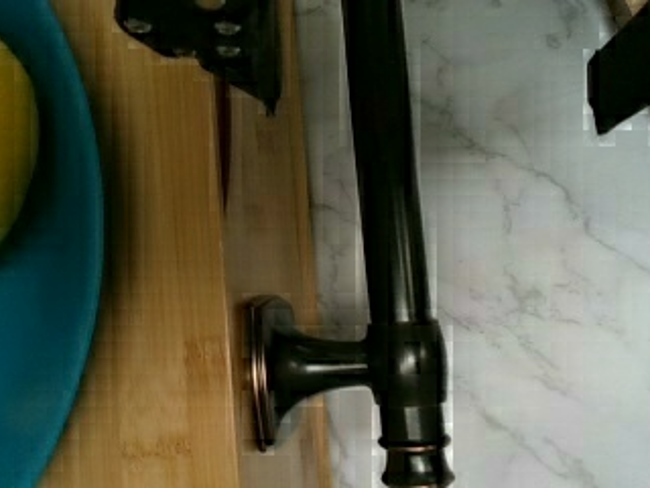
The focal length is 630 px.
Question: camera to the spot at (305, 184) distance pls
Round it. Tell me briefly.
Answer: 0.31 m or so.

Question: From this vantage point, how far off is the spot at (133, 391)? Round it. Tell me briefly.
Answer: About 0.19 m.

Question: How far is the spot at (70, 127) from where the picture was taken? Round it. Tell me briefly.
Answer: Its depth is about 0.17 m.

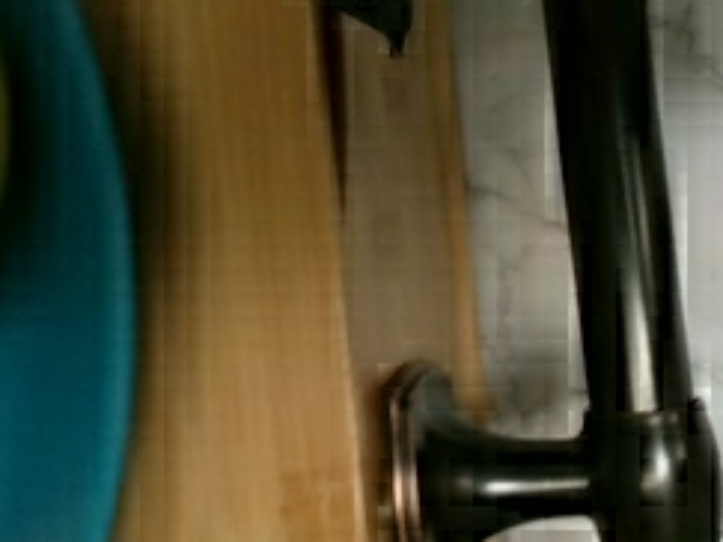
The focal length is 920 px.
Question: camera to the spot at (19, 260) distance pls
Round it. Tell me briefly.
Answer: 0.16 m or so.

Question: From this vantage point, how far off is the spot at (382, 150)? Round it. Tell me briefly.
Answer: About 0.20 m.

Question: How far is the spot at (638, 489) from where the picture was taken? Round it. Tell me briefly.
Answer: Its depth is about 0.18 m.

